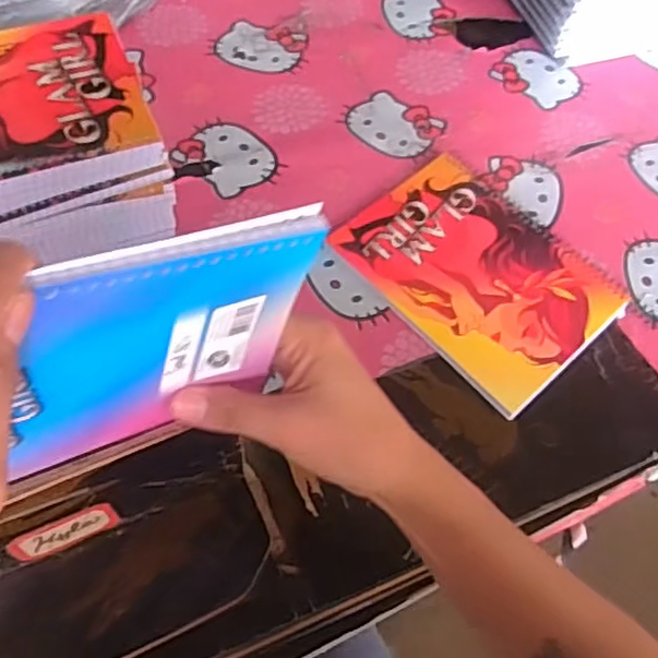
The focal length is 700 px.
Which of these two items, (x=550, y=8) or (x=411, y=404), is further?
(x=550, y=8)

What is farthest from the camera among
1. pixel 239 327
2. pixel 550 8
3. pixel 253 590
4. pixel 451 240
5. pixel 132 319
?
pixel 550 8

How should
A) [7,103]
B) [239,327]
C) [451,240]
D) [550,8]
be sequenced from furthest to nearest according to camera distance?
[550,8], [451,240], [7,103], [239,327]

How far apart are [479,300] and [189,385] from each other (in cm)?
27.8

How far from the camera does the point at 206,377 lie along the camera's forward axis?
0.336 metres

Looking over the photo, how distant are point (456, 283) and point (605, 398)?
13.8 cm

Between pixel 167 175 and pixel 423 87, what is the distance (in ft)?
0.929

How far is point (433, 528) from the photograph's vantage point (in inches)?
14.03

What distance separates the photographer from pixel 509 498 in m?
0.480

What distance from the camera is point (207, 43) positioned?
0.676 metres

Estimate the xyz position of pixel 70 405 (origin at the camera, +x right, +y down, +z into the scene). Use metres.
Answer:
(-0.107, 0.031, 0.294)

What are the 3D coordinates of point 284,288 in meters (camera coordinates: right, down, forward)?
(-0.019, -0.017, 0.298)

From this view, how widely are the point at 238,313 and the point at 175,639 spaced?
222 millimetres

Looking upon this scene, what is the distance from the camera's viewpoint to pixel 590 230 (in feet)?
1.943

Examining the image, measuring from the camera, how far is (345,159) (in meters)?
0.612

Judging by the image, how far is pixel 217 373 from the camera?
0.337 metres

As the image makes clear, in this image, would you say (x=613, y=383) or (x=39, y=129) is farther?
(x=613, y=383)

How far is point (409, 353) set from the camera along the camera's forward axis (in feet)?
1.708

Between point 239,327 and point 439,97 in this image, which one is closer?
point 239,327

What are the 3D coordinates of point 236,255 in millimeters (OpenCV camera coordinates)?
(-34, -27, 256)

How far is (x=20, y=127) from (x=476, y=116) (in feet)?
1.295

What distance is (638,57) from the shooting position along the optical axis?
0.704m

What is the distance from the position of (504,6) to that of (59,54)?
18.42 inches
